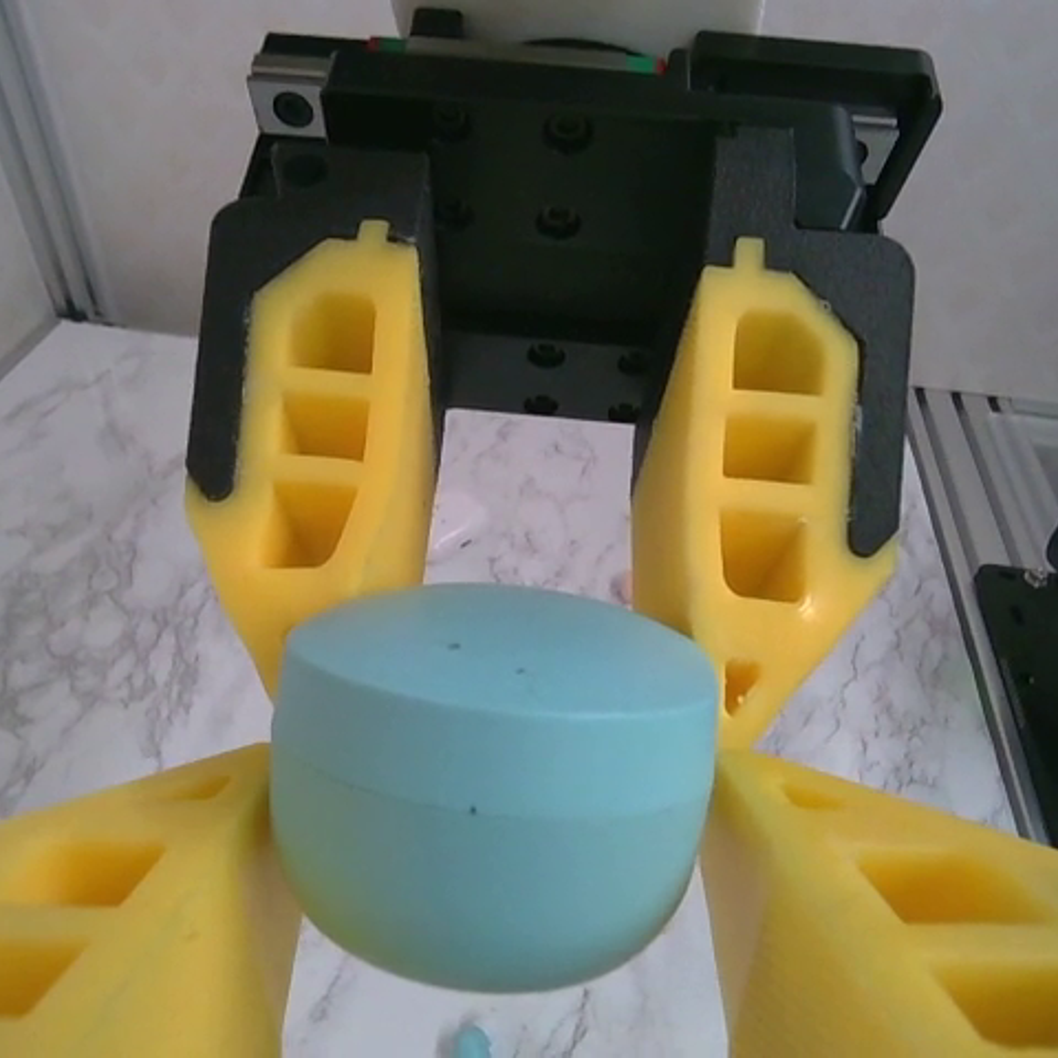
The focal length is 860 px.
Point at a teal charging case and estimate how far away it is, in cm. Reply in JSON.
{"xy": [494, 750], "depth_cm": 6.0}
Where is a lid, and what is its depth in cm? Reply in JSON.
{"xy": [494, 699], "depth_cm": 6.2}
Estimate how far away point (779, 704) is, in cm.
9.9
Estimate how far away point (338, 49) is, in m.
0.118
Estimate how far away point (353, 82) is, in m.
0.110
